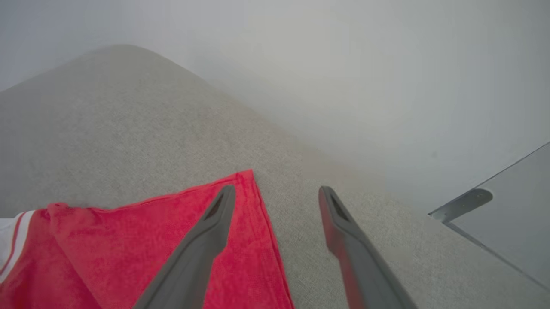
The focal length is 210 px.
From the lens, the surface at (x=99, y=210) is about 0.240m away.
Relative to the camera, the surface at (x=424, y=132) sits at a depth of 0.395m.
The camera sees the surface at (x=389, y=95) at a depth of 0.389m.
In this image, the depth of the surface at (x=272, y=227) is roughly 0.250m.
Taking depth into account, the surface at (x=305, y=41) and the surface at (x=272, y=227) are 0.352m apart.
The estimated depth of the surface at (x=305, y=41) from the camera is 0.412m.
Of the surface at (x=90, y=194) and the surface at (x=456, y=217), the one in front from the camera's view is the surface at (x=90, y=194).
